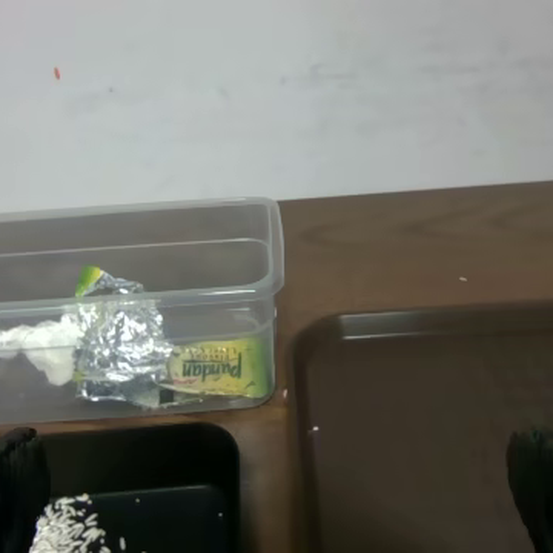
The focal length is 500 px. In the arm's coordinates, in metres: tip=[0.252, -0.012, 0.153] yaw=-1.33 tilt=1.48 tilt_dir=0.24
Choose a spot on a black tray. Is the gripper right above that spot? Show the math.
Black tray: at (154, 473)
Going straight down, the gripper lands: below the picture
Offset right in the picture ≈ -0.073 m
Offset up in the picture ≈ 0.117 m
Picture right, in the arm's axes = (cos(yaw), sin(yaw)) = (cos(-1.33), sin(-1.33)) = (0.238, -0.971)
Picture up, in the arm's axes = (-sin(yaw), cos(yaw)) = (0.971, 0.238)
Move = offset right * picture right + offset up * picture up = -0.073 * (0.238, -0.971) + 0.117 * (0.971, 0.238) = (0.096, 0.099) m
Goal = tip + move = (0.252, -0.012) + (0.096, 0.099) = (0.348, 0.087) m
Distance to move = sqrt(0.096^2 + 0.099^2) = 0.138 m
Lined up (within 0.02 m)? 0.138 >= 0.02, so no
